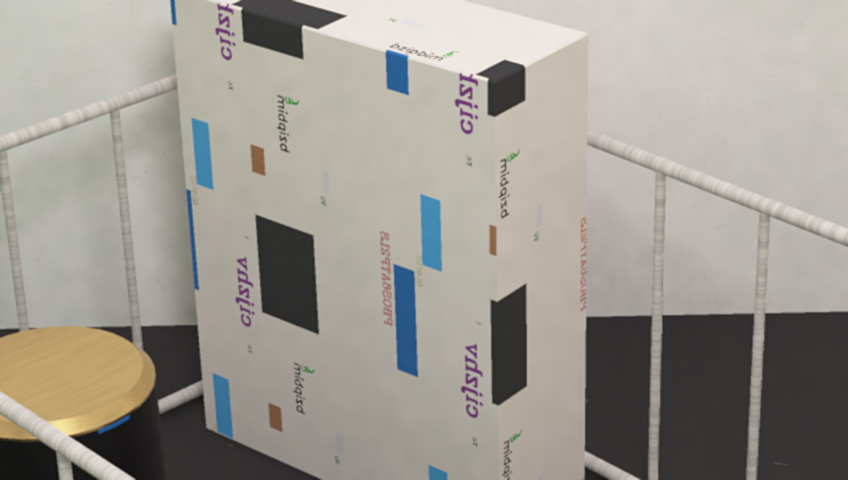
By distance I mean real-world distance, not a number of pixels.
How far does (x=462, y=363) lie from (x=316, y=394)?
0.283 ft

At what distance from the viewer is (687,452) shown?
0.898m

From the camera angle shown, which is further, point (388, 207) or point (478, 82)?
point (388, 207)

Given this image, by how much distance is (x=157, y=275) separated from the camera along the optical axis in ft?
3.261

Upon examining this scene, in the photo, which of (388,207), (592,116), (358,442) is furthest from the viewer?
(592,116)

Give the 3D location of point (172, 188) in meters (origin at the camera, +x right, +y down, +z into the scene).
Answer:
(-0.113, -0.023, 0.974)

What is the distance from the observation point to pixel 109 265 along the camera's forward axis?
992 millimetres

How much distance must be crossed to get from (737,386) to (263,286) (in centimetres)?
22.1

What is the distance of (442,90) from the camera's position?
0.759 metres

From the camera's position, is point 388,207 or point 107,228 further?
point 107,228

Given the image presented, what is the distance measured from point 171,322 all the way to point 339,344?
18.0 cm

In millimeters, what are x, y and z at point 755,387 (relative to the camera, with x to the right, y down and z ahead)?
(123, 55, 798)

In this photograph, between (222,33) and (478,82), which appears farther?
(222,33)

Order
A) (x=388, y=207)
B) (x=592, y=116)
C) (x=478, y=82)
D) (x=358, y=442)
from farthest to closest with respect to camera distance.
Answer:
(x=592, y=116), (x=358, y=442), (x=388, y=207), (x=478, y=82)

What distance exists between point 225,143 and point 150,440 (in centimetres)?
14.4

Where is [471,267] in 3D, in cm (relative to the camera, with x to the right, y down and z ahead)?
(1.7, 1.0, 78.3)

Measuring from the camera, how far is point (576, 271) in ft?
2.685

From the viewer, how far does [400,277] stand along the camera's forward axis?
80.9 centimetres

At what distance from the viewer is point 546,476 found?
843 mm

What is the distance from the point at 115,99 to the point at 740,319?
316 millimetres

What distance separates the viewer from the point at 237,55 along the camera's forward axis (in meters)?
0.821

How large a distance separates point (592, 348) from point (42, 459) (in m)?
0.325

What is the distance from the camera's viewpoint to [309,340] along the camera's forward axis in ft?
2.812
